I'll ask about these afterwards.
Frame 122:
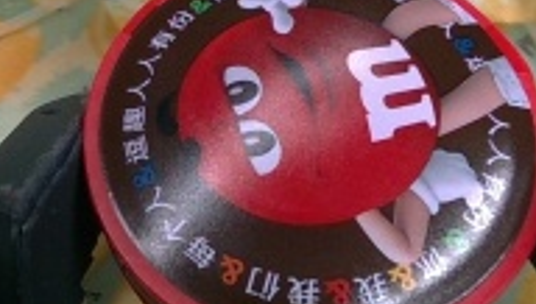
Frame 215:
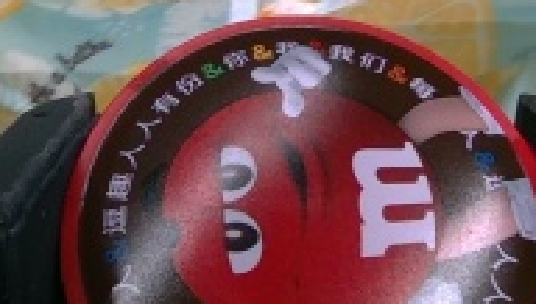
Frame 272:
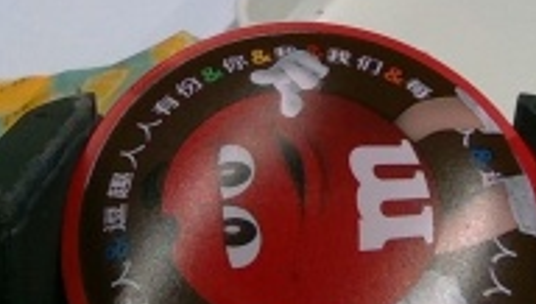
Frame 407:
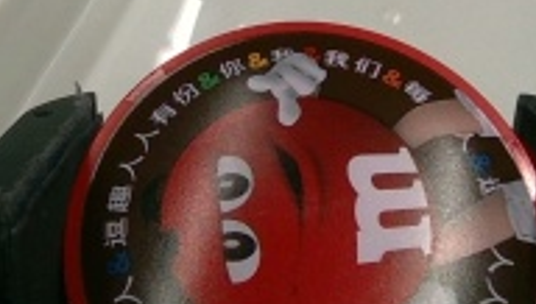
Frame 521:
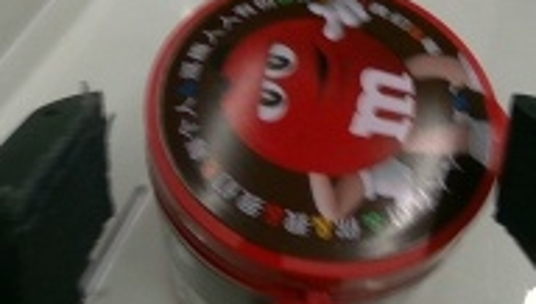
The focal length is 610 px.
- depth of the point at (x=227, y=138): 3.7 inches
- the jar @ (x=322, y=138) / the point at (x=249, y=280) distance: 1.0 inches
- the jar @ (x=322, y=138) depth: 3.7 inches
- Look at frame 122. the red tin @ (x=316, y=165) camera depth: 3.0 inches
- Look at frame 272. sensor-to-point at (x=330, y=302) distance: 2.9 inches
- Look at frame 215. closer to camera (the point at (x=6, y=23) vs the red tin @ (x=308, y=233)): the red tin @ (x=308, y=233)
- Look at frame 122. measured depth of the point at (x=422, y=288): 2.7 inches
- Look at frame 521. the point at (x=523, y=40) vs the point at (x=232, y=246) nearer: the point at (x=232, y=246)
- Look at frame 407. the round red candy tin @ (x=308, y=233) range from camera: 3.0 inches
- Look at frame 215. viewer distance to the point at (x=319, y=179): 3.1 inches
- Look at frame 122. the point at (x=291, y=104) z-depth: 3.1 inches
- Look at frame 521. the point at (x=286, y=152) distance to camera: 3.6 inches
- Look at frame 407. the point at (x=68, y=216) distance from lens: 3.1 inches
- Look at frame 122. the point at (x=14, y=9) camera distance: 6.3 inches
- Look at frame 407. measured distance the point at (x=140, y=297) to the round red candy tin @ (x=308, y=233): 0.9 inches
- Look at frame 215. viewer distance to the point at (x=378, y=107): 3.2 inches
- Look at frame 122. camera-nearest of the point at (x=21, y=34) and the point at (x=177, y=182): the point at (x=177, y=182)
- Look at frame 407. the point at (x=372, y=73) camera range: 3.3 inches
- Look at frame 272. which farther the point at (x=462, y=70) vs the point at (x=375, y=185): the point at (x=462, y=70)
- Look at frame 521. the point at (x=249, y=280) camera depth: 3.7 inches
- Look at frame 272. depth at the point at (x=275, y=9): 10.8 inches
